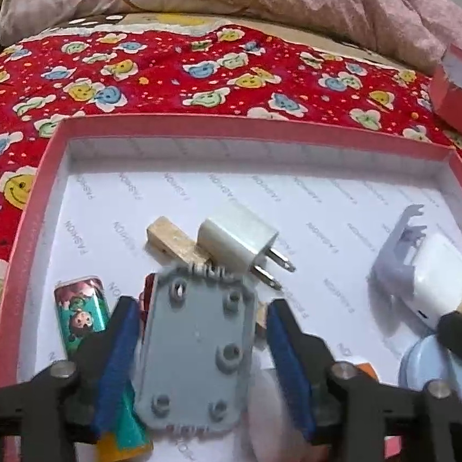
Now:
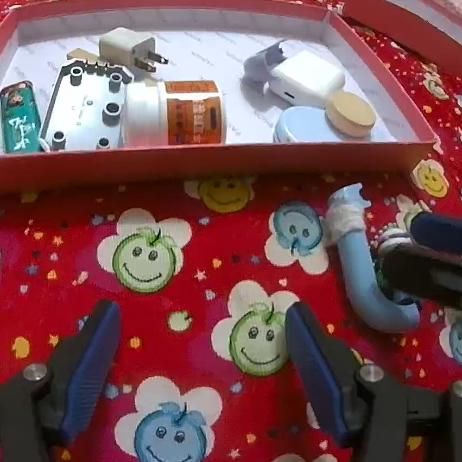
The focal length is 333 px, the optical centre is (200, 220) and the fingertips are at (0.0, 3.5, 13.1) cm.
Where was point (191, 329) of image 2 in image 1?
out of view
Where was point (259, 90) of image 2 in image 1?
[387, 298]
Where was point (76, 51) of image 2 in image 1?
[163, 225]
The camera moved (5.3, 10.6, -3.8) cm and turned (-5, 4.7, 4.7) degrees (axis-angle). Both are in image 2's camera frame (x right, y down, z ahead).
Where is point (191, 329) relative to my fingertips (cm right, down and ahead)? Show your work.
Same point in image 1: out of view, so can't triangulate
Depth ≈ 12.7 cm
Right of the camera ≈ -0.4 cm
Down from the camera ≈ 4.3 cm
Offset = (right, down, depth) − fingertips = (-0.4, 4.3, 12.7) − (0.0, 3.5, 13.1) = (-0.4, 0.8, -0.4) cm
Between the fingers? yes
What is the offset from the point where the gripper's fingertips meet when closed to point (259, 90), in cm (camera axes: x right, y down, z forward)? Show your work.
Same point in image 1: (387, 298)
Lens distortion: too large to triangulate
Depth ≈ 20.8 cm
Right of the camera ≈ 3.9 cm
Down from the camera ≈ -8.7 cm
Offset = (right, down, depth) − fingertips = (3.9, -8.7, 20.8) − (0.0, 3.5, 13.1) = (3.9, -12.2, 7.7) cm
Between the fingers? no
